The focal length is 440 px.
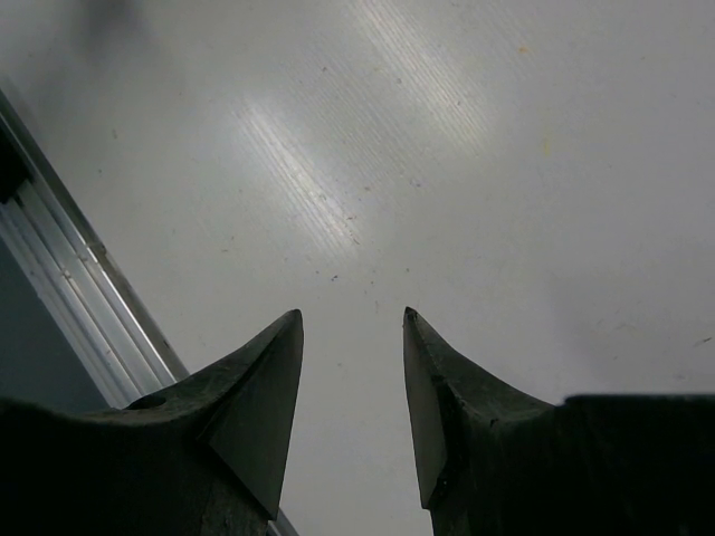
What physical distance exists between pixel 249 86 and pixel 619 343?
0.357m

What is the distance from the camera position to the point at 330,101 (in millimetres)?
358

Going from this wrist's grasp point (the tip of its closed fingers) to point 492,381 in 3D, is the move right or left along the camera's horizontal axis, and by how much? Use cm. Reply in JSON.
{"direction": "right", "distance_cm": 3.0}

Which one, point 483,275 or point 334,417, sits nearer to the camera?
point 483,275

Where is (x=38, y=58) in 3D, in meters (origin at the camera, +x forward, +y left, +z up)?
(0.442, 0.334, 0.211)

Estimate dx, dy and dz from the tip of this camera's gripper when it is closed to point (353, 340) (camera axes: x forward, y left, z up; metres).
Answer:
(0.222, 0.006, -0.044)

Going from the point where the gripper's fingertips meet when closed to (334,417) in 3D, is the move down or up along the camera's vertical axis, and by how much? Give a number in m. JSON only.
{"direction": "down", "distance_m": 0.113}

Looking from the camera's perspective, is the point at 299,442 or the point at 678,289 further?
the point at 299,442

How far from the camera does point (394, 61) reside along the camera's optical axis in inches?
13.37

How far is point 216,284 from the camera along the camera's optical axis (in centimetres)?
40.5

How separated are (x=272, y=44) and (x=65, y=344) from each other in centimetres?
37.7

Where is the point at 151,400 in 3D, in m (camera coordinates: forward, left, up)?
(0.078, 0.038, -0.024)

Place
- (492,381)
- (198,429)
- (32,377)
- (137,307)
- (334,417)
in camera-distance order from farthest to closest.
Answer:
(32,377) → (137,307) → (334,417) → (492,381) → (198,429)

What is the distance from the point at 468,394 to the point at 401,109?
0.300 metres

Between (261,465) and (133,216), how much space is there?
40.0cm

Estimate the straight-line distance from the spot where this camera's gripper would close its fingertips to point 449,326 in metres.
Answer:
0.211

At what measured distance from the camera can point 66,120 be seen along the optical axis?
43.9cm

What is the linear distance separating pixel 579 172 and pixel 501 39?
11.2cm

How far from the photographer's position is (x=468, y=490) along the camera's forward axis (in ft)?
0.204

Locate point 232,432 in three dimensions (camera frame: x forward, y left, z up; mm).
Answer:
(76, 23, -29)

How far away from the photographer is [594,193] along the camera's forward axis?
0.307 metres

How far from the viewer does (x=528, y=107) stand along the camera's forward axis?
1.033 feet

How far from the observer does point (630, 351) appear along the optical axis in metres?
0.310

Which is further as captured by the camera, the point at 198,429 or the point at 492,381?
the point at 492,381

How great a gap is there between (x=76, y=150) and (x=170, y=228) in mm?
137

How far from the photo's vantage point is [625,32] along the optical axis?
0.963 ft

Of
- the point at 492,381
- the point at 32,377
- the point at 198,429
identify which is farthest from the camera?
the point at 32,377
